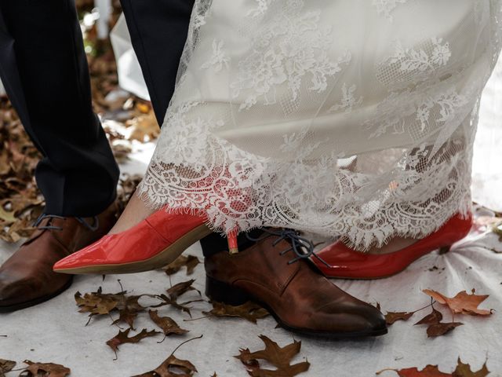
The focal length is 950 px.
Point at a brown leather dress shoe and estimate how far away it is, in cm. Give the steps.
Pixel: (289, 290)
Opposite edges: (206, 258), (387, 331)
Apparent span = sqrt((387 - 206)^2 + (331 - 258)^2) = 195 px
Physical span: about 27.2 cm
Depth = focal length * physical span / apparent span = 950 * 27.2 / 195 = 132.5 cm
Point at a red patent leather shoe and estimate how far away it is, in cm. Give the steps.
Pixel: (141, 246)
Opposite edges: (55, 269), (234, 232)
Apparent span = sqrt((234 - 55)^2 + (269 - 232)^2) = 183 px
Physical span: about 25.2 cm
Depth = focal length * physical span / apparent span = 950 * 25.2 / 183 = 130.8 cm
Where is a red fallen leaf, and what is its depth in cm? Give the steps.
Pixel: (461, 302)
Opposite edges: (423, 292), (491, 310)
Apparent span = sqrt((491 - 423)^2 + (310 - 292)^2) = 70 px
Physical span: about 10.0 cm
Depth = focal length * physical span / apparent span = 950 * 10.0 / 70 = 135.7 cm
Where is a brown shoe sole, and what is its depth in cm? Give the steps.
Pixel: (243, 297)
Opposite edges: (205, 287), (386, 333)
Apparent span = sqrt((386 - 205)^2 + (333 - 287)^2) = 187 px
Physical span: about 27.4 cm
Depth = focal length * physical span / apparent span = 950 * 27.4 / 187 = 139.2 cm
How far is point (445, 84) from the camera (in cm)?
134.8
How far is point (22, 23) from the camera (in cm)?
138.7
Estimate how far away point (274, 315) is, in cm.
135.0
